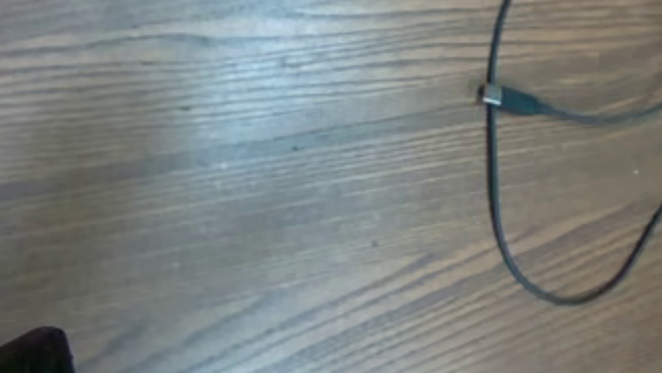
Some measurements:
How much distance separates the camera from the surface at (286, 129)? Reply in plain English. Around 401 millimeters.
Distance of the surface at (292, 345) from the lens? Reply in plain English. I'd say 415 millimeters.
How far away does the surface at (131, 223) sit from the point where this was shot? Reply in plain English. Estimated at 388 millimeters.
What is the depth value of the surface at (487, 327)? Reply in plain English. 443 millimeters or so.
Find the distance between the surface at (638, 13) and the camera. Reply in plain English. Close to 445 millimeters.
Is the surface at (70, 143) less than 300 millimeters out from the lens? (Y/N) N
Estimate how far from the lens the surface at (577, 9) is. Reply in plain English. The camera is 434 millimeters from the surface at (577, 9).
